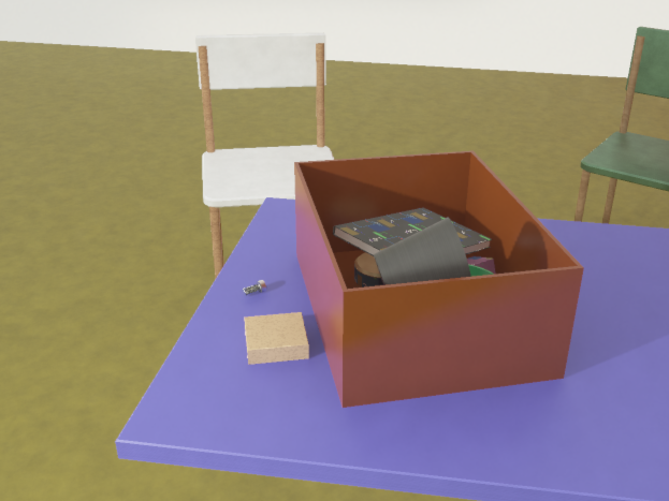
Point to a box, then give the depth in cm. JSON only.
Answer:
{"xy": [276, 338], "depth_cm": 104.1}

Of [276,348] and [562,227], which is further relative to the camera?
[562,227]

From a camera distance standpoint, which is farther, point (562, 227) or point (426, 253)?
point (562, 227)

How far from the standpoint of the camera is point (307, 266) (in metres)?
1.166

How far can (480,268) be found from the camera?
3.414 feet

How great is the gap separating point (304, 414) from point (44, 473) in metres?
1.276

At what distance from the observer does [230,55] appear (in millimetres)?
2506

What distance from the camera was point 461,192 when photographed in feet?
4.238

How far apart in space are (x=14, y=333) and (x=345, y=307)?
1931 millimetres

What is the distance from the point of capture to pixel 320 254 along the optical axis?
1021mm

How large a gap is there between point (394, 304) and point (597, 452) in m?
0.295

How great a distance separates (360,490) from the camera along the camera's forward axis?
1888 mm

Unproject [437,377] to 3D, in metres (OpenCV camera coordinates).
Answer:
(0.130, 0.160, 0.957)

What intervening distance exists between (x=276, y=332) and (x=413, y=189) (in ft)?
1.220

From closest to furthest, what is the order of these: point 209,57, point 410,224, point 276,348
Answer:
1. point 276,348
2. point 410,224
3. point 209,57

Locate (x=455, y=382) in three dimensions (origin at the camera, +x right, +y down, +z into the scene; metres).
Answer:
(0.155, 0.169, 0.967)

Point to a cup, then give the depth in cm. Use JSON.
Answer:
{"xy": [424, 256], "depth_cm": 92.3}

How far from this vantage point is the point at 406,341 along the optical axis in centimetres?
92.1

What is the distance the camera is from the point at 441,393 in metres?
0.971
